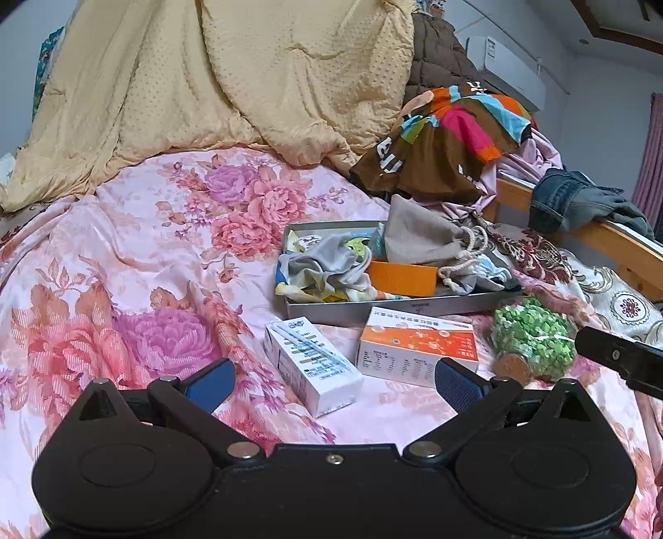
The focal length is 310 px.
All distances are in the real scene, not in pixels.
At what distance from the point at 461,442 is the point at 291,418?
7.83 inches

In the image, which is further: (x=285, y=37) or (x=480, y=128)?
(x=285, y=37)

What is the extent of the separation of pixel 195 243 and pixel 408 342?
0.414m

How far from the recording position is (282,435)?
205mm

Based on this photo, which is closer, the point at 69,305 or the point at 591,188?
the point at 69,305

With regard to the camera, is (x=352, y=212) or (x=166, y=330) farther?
(x=352, y=212)

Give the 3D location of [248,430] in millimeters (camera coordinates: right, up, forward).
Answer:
(-68, -112, 217)

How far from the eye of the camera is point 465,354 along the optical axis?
0.970ft

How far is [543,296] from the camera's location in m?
0.390

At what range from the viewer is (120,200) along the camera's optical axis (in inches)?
19.35

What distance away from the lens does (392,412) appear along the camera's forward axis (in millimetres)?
280

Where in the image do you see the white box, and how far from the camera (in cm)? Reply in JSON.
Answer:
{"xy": [311, 365], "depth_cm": 28.6}

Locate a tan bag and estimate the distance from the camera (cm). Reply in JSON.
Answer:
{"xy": [423, 243], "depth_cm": 41.5}

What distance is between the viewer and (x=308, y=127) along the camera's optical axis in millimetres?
734

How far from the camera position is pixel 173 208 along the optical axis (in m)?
0.542

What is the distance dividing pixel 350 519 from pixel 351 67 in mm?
1053

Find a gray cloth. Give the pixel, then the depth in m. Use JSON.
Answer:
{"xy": [327, 268], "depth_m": 0.407}

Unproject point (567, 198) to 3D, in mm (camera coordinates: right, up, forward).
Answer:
(458, 172, 466)

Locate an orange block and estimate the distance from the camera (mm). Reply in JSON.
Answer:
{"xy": [402, 279], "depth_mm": 388}

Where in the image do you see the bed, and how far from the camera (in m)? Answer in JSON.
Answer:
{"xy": [124, 299], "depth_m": 0.315}

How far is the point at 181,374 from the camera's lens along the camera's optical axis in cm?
25.9

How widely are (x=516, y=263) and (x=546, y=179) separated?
0.713ft

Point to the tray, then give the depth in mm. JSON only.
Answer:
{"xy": [398, 305], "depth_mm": 382}
